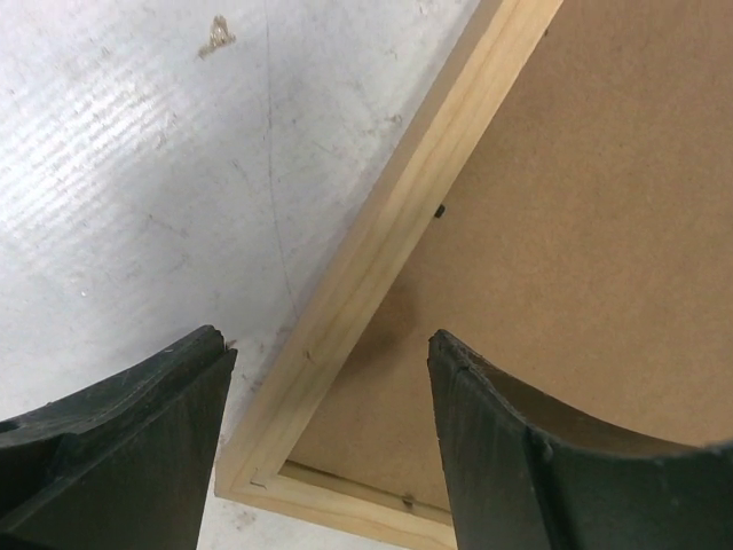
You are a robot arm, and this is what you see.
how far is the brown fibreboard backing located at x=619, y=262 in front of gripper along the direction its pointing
About 1.4 in.

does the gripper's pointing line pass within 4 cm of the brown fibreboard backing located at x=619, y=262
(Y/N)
N

